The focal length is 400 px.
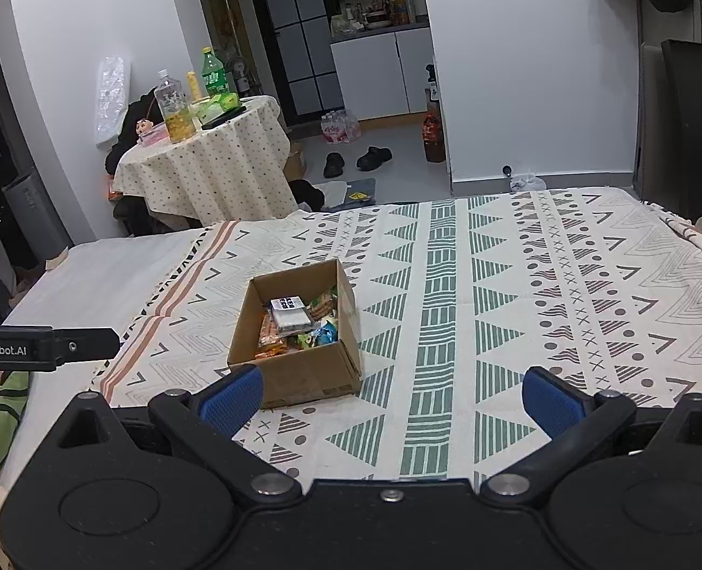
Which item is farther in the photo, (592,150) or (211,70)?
(592,150)

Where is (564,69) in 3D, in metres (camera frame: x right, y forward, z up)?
(0.880, 1.344, 0.911)

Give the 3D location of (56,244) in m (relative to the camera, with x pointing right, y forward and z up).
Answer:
(-1.712, 1.858, 0.211)

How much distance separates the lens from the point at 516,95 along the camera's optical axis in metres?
1.48

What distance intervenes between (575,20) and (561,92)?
0.34m

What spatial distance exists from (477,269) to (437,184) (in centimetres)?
139.4

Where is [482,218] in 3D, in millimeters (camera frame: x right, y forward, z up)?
(273, 799, 139)

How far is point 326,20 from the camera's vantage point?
112.15 inches

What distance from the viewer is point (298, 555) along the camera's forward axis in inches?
1.72

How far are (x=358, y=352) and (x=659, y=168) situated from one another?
2.501ft

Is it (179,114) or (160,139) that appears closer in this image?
(179,114)

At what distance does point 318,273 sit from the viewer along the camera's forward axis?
0.64 m

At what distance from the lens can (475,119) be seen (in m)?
1.60

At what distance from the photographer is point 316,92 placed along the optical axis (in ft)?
10.87

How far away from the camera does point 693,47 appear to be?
0.49m

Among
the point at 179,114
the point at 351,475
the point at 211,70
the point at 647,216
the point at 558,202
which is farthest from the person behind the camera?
the point at 211,70

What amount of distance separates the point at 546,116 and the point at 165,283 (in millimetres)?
1612

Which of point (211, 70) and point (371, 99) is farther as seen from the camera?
point (371, 99)

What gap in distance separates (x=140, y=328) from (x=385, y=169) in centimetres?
177.5

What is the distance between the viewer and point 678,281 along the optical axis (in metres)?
0.48

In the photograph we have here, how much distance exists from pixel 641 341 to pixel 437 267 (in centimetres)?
38.1

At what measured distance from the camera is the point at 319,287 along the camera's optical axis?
0.65 meters

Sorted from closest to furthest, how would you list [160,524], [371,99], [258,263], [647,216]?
[160,524] → [647,216] → [258,263] → [371,99]
